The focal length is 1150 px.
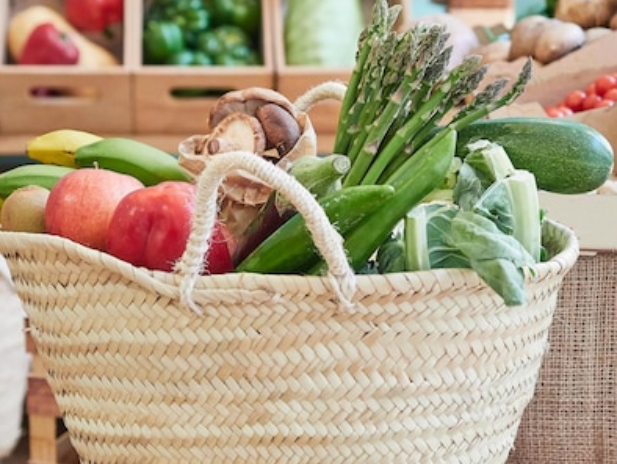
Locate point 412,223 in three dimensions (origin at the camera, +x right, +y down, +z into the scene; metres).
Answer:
(0.09, -0.01, 0.97)

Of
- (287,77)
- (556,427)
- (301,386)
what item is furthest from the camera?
(287,77)

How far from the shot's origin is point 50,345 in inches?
40.5

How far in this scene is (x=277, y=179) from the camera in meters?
0.87

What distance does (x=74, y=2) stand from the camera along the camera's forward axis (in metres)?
3.00

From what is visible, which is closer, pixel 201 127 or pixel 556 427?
pixel 556 427

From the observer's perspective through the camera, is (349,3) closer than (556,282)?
No

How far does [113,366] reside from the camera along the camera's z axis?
3.20 ft

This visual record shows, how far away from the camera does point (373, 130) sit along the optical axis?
3.42 ft

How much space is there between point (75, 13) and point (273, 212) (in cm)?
212

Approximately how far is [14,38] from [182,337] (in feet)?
7.04

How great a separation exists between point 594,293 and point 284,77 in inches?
58.2

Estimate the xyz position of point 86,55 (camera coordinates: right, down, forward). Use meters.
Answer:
(-0.57, -0.45, 2.91)

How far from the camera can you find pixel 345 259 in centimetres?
89

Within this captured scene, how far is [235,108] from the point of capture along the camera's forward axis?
1.09 m

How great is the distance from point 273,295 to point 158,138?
1972 millimetres

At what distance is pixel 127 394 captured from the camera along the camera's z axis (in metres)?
0.98

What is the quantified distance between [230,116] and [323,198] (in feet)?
0.46

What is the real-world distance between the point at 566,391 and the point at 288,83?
1.49 m

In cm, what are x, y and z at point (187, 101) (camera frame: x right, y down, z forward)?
(-30, -32, 279)

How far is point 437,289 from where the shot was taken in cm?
92

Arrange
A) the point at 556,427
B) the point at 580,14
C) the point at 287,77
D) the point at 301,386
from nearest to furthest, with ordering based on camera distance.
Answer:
the point at 301,386 → the point at 556,427 → the point at 580,14 → the point at 287,77

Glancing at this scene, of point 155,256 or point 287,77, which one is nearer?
point 155,256
